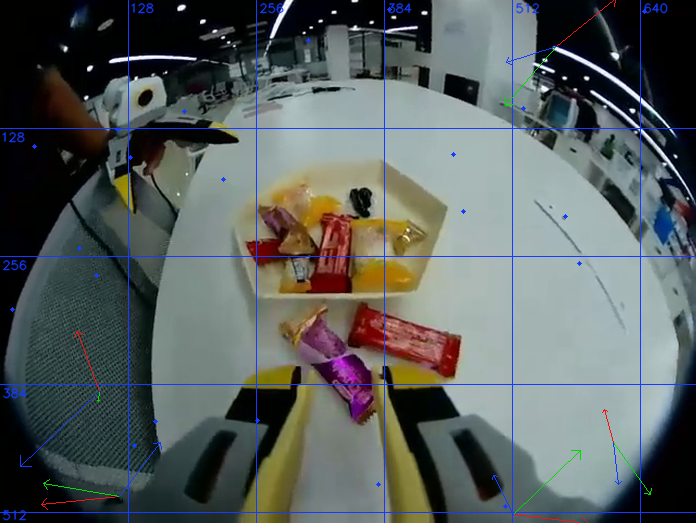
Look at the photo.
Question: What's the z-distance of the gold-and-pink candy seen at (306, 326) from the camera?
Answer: around 0.152m

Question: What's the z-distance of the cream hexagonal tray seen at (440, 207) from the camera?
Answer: around 0.214m

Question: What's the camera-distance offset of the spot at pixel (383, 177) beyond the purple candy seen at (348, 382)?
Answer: around 0.143m

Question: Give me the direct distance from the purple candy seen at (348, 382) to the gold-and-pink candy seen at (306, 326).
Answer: around 0.048m

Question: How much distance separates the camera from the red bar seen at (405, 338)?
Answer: around 0.151m

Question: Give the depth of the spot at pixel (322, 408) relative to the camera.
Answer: around 0.136m

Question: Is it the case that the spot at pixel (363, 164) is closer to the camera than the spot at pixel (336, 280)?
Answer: no

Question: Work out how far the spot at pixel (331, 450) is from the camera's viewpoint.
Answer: around 0.117m

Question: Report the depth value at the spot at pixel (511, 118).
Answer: around 1.803m

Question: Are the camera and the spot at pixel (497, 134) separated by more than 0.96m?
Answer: no

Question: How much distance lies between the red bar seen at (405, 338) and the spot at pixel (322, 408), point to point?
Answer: around 0.076m

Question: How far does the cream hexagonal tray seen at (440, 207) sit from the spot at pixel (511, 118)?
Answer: around 3.115m

